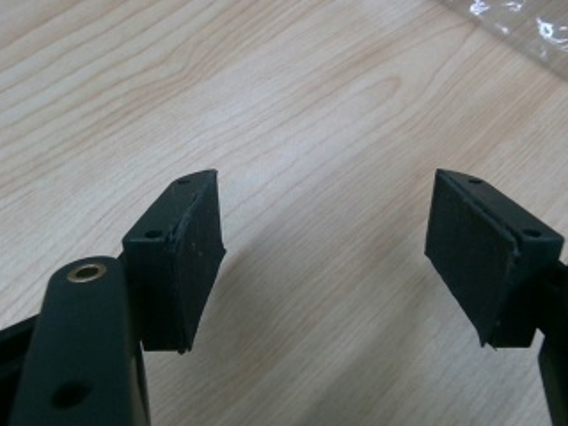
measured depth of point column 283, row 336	103 millimetres
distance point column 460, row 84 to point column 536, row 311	98 millimetres
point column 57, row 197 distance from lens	124 millimetres
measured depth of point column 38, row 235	119 millimetres
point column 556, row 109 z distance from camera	134 millimetres
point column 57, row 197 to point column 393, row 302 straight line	107 millimetres
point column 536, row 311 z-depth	71 millimetres
